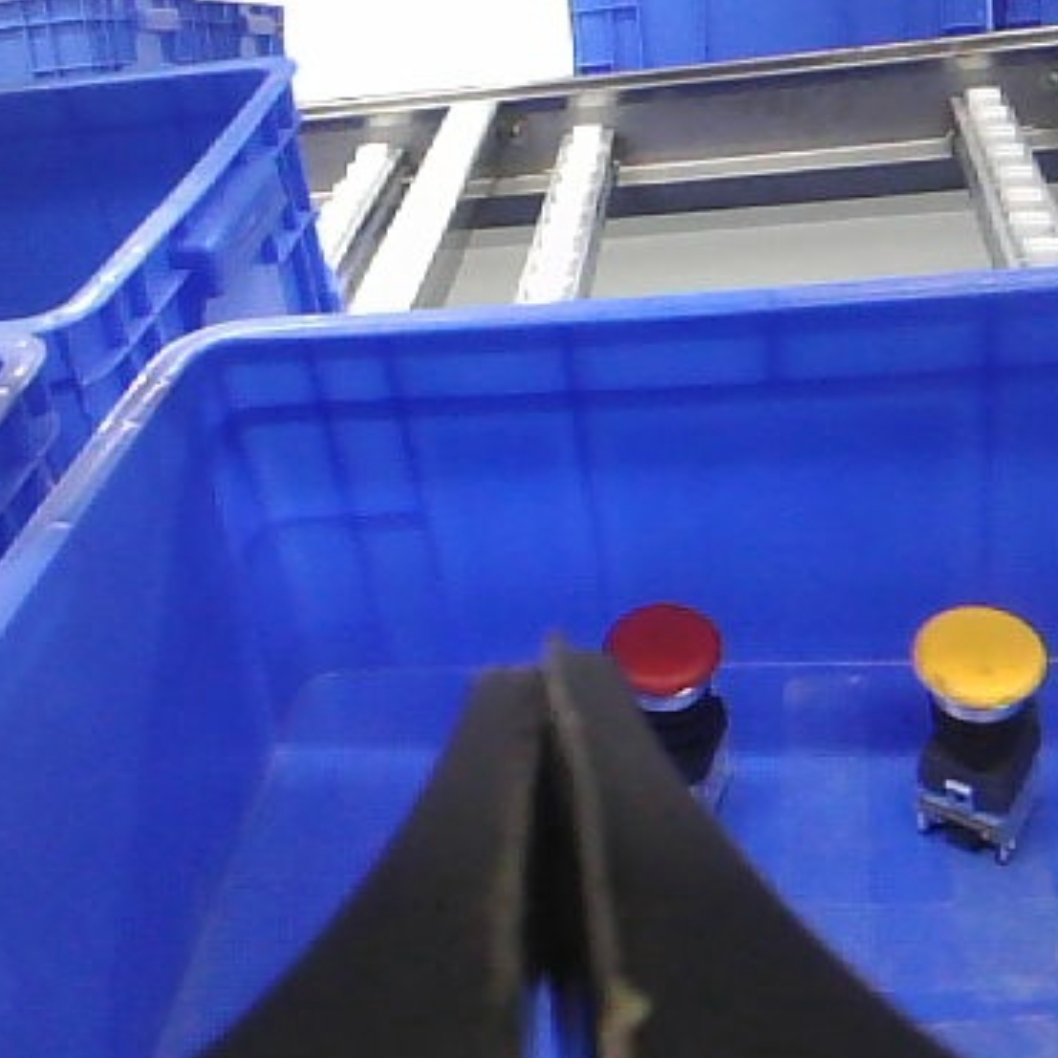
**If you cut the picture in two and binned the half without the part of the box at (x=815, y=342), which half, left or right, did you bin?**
left

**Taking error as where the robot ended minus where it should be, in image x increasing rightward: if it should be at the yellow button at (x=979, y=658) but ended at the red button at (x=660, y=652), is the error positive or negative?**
negative

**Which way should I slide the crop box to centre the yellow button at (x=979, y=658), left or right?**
right

